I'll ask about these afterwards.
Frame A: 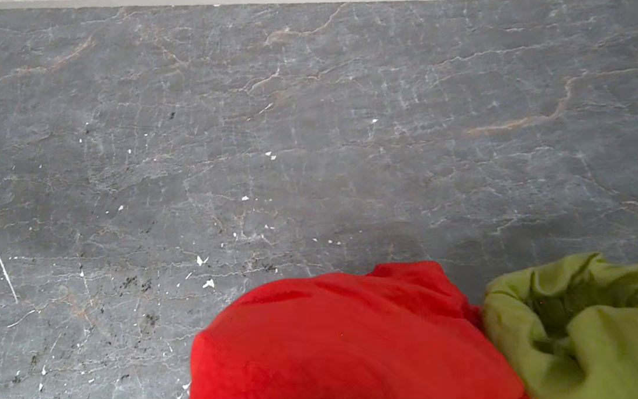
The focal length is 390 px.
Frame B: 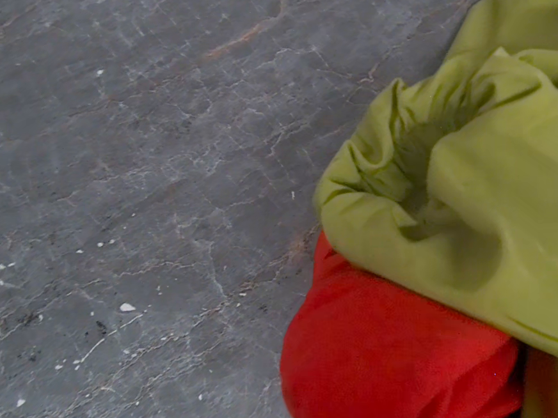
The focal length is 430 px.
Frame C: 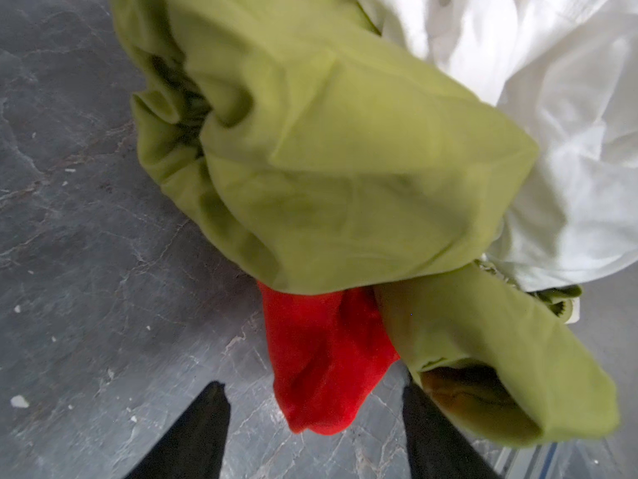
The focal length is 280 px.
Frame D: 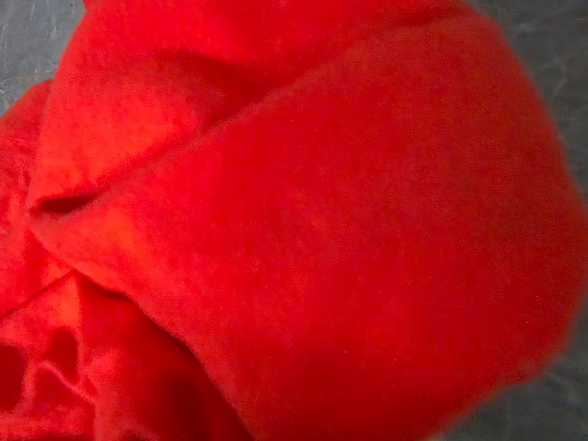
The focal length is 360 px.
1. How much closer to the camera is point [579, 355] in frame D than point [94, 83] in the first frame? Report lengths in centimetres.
35.5 centimetres
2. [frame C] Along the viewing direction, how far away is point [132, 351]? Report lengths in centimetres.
approximately 14.8 centimetres
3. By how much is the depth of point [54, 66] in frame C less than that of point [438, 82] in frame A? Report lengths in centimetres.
30.9 centimetres
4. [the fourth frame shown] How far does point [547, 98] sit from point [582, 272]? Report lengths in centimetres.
approximately 4.8 centimetres
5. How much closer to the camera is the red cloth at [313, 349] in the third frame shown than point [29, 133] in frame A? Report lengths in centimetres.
31.6 centimetres
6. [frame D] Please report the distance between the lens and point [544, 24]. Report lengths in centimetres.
approximately 12.7 centimetres
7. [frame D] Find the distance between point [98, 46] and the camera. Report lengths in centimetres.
approximately 9.7 centimetres
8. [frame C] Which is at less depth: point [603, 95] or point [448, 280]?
point [448, 280]
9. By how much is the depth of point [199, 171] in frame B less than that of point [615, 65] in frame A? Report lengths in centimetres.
12.6 centimetres
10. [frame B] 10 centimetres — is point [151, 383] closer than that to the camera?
no
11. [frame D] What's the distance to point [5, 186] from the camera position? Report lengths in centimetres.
approximately 10.2 centimetres
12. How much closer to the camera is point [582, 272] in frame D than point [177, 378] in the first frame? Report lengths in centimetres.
20.6 centimetres
